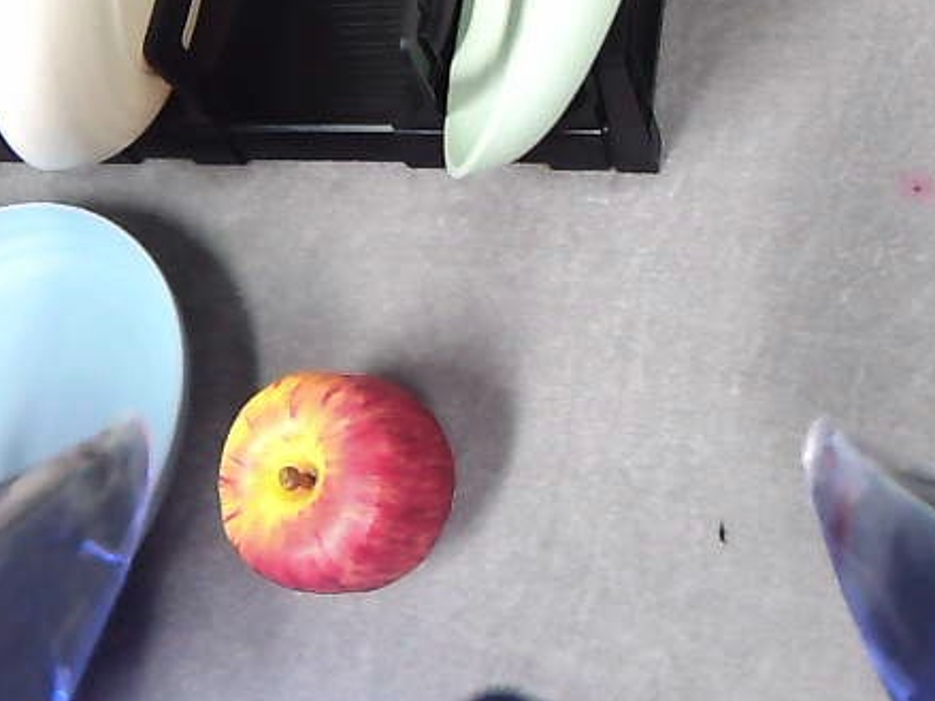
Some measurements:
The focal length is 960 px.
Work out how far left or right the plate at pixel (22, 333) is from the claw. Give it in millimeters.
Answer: left: 197
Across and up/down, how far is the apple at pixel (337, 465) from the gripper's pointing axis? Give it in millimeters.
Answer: left: 44; down: 89
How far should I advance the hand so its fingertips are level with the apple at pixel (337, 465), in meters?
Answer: 0.131
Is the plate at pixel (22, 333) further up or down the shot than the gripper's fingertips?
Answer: up
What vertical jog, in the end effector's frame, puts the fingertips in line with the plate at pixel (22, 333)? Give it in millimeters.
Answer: down: 105
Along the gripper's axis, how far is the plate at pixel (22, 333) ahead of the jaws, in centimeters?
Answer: 25.8
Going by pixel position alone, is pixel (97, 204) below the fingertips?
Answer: no
